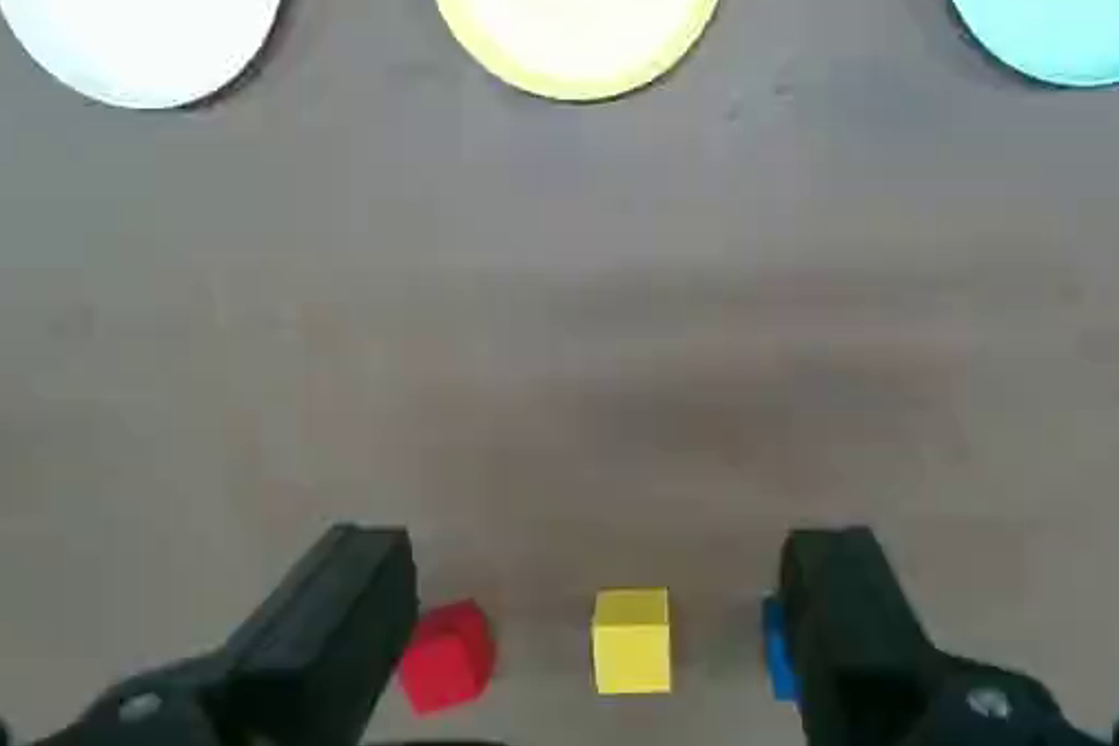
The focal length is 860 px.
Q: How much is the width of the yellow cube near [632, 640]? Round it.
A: approximately 2 inches
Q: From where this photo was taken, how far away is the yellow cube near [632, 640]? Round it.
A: approximately 22 inches
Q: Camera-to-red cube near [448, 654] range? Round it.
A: approximately 22 inches
